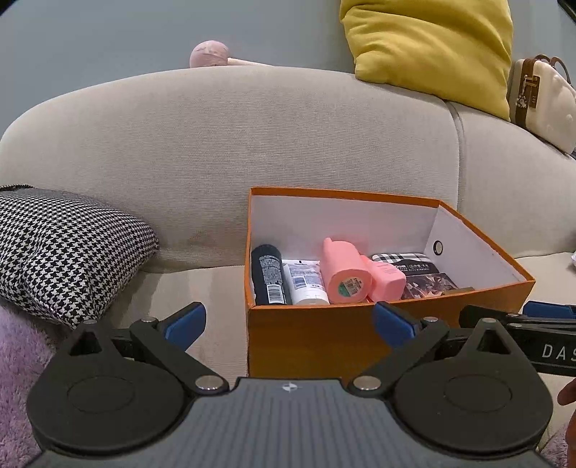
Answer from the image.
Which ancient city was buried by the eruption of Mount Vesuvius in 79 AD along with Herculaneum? Pompeii was buried along with Herculaneum.
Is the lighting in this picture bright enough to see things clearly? Yes, the scene is evenly and brightly lit.
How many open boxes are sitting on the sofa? There is one open box on the sofa.
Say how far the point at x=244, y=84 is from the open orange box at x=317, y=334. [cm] 32.9
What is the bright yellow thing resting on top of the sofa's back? It looks like a yellow pillow.
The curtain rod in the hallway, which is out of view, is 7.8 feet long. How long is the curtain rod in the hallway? The curtain rod in the hallway is 7.8 feet long.
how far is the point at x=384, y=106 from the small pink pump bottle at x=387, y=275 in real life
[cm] 24.7
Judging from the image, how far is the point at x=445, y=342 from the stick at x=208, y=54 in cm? 52.8
